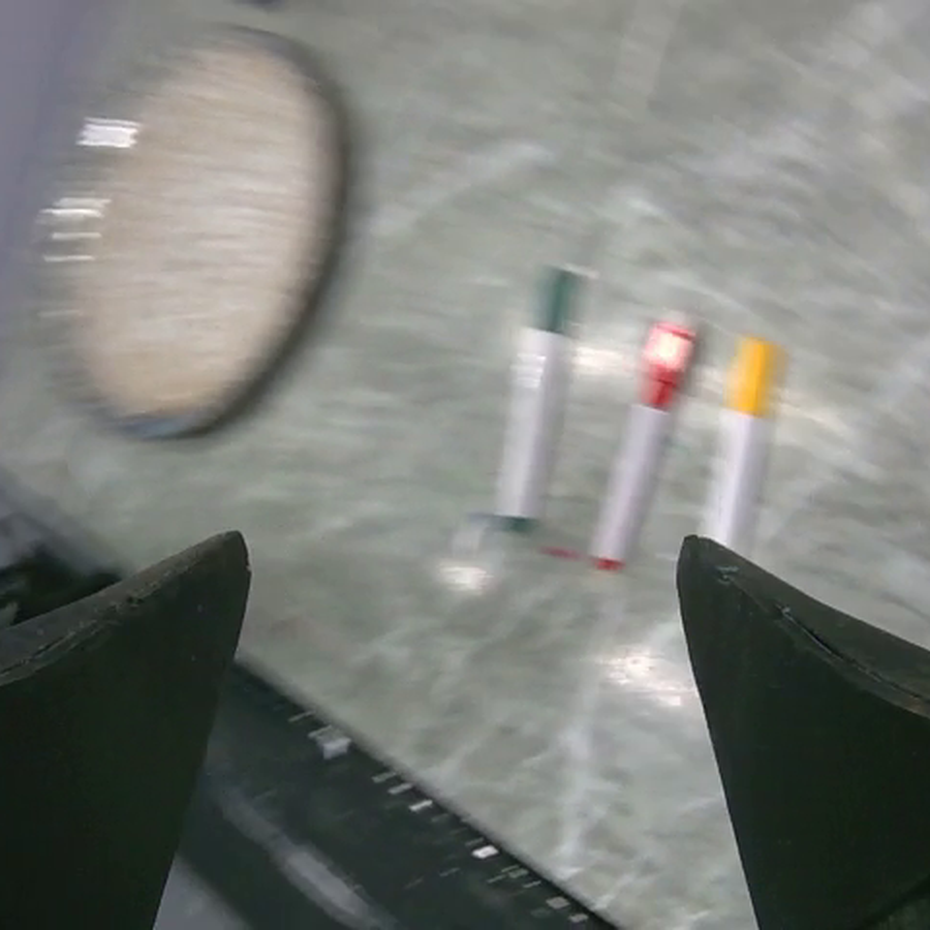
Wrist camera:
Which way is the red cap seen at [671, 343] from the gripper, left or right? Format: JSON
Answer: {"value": "right"}
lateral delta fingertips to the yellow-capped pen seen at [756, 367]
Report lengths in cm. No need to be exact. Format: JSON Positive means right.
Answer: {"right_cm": 11}
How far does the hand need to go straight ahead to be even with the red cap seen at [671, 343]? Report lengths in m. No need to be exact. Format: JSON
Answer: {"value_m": 0.16}
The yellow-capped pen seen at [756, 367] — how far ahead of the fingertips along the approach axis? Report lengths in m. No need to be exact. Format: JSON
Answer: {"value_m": 0.15}
